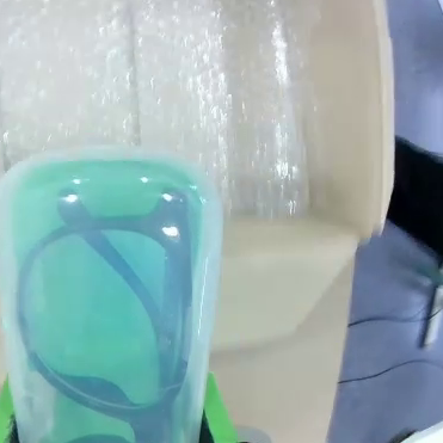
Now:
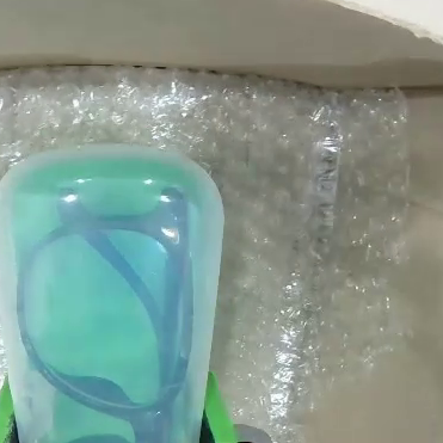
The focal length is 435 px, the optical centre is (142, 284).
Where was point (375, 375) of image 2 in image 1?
[325, 23]
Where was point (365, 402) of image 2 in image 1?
[326, 40]
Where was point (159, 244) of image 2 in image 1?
moved
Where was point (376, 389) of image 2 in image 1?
[328, 29]
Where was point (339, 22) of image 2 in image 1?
out of view
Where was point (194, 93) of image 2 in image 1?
out of view
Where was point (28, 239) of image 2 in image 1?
moved
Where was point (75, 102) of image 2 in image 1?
out of view
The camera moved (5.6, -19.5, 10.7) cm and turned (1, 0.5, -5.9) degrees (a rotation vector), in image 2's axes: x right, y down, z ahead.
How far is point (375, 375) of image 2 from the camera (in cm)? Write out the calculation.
In image 1: (325, 23)
Lens distortion: too large to triangulate
Depth by eye ≈ 14.1 cm
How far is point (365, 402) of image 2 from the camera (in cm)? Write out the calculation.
In image 1: (326, 40)
Lens distortion: too large to triangulate
Depth by eye ≈ 14.6 cm
